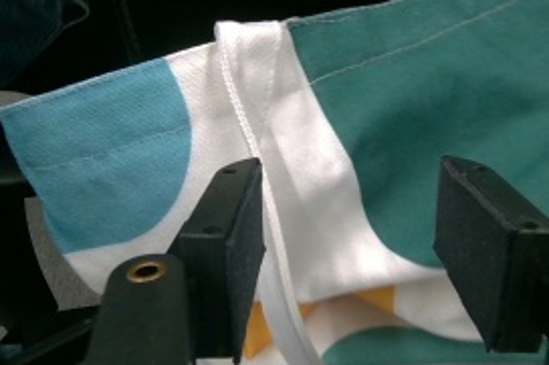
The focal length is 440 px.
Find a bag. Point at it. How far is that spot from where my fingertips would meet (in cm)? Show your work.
Where the fingertips would meet: at (348, 186), depth: about 11.2 cm
Bag: at (547, 67), depth: about 18.5 cm
Forward = object depth - fingertip depth = 18.5 - 11.2 = 7.3 cm
Right of the fingertips: about 9.0 cm
Down from the fingertips: about -4.6 cm
Total distance = sqrt(forward^2 + right^2 + down^2) = sqrt(7.3^2 + 9.0^2 + (-4.6)^2) = 12.5 cm
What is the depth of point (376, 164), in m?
0.18
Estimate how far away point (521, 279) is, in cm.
7.2
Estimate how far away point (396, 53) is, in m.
0.18
